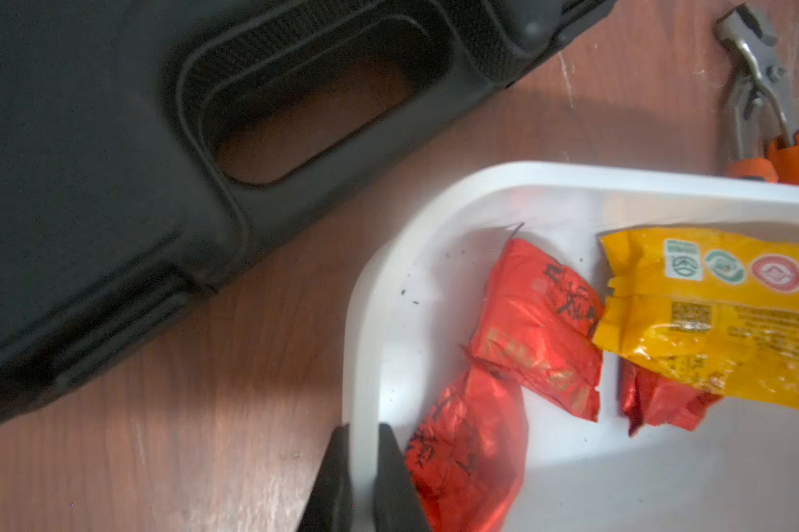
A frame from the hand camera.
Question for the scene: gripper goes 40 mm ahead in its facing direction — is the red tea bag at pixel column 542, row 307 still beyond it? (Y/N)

Y

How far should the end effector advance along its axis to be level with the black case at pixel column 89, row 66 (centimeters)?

~1.0 cm

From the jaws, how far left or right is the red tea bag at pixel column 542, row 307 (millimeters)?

76 mm right

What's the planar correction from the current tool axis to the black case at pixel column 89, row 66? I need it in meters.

0.055 m left and 0.089 m up

